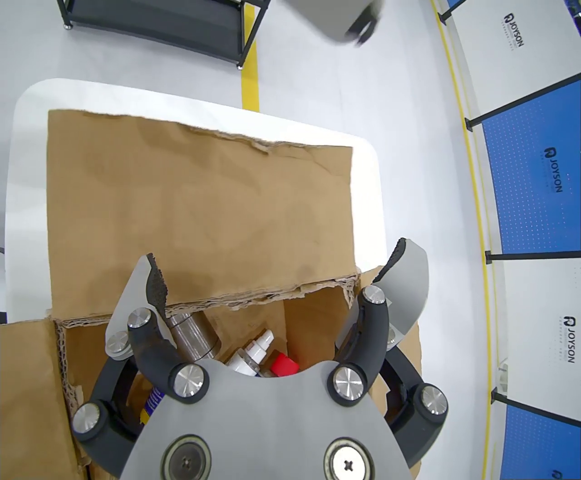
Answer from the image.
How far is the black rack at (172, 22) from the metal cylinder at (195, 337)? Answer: 136.6 centimeters
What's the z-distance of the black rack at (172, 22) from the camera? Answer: 95.8 centimeters
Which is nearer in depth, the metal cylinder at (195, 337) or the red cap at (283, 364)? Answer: the metal cylinder
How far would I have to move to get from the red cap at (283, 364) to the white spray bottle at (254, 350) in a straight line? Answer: 4.6 centimeters
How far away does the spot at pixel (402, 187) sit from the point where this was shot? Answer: 157.6 centimeters
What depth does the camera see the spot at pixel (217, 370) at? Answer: 6.3 centimeters
